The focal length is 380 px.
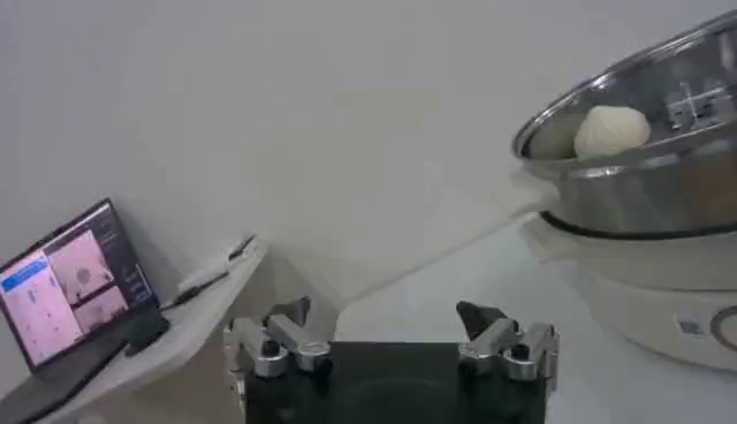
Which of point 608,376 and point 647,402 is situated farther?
point 608,376

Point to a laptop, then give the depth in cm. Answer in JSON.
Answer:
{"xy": [69, 288], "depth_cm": 81.4}

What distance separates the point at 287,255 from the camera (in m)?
0.82

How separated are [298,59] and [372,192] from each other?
0.28m

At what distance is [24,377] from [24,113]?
0.64m

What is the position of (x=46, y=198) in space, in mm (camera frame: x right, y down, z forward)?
(-717, -31, 845)

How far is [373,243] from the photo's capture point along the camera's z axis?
0.79 m

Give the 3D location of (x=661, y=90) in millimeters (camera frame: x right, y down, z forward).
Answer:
(335, -138, 427)

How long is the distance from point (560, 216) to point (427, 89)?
1.339 feet

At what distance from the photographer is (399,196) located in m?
0.75

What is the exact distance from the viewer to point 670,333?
0.32 metres

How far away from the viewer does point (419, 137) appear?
71.0cm

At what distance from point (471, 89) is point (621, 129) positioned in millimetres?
312

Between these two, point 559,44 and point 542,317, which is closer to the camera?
point 542,317

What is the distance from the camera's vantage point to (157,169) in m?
0.80

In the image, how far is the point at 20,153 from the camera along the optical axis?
2.698ft

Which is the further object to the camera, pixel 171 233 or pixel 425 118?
pixel 171 233

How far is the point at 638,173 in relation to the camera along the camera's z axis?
25.3 cm
